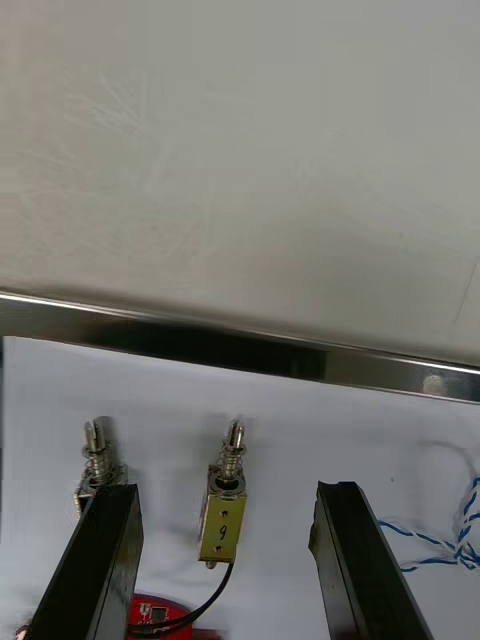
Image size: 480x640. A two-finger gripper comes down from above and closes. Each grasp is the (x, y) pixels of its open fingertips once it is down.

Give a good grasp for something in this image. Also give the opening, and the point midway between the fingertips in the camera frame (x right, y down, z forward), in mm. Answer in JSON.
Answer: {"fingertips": [[173, 488], [269, 493]], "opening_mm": 36, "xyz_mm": [-3, 68, 146]}

